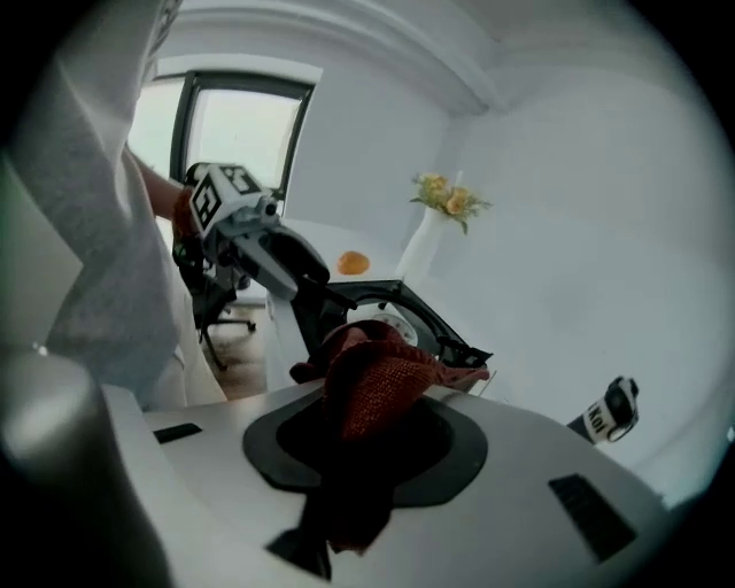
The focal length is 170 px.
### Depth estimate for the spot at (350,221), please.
Roughly 51.6 inches.

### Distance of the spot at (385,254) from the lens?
Roughly 28.2 inches.

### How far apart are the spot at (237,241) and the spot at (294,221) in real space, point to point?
Roughly 25.4 inches.

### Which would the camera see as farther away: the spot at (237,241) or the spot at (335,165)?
The spot at (335,165).

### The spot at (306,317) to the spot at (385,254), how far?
Roughly 22.8 inches.

